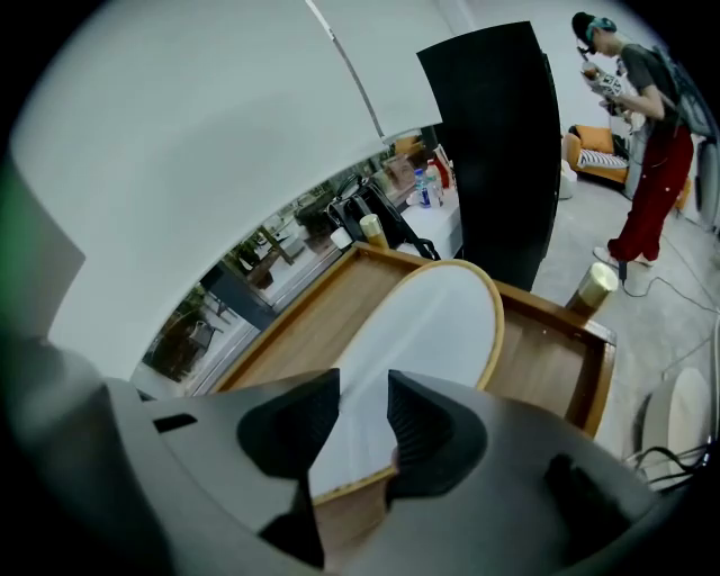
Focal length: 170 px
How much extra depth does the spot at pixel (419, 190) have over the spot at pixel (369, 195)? Looks like 24.9cm.
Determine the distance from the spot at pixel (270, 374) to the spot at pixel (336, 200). Close to 55.4cm.
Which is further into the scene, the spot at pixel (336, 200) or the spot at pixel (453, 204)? It would be the spot at pixel (453, 204).
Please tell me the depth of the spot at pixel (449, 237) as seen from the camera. Looks like 79.5cm.
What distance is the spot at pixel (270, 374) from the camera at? Estimated at 17.3cm.
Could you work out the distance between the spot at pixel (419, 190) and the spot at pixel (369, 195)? Roughly 42.0cm.
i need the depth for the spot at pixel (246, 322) It's roughly 73.9cm from the lens.
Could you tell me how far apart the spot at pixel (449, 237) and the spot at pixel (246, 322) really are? It's about 110.5cm.
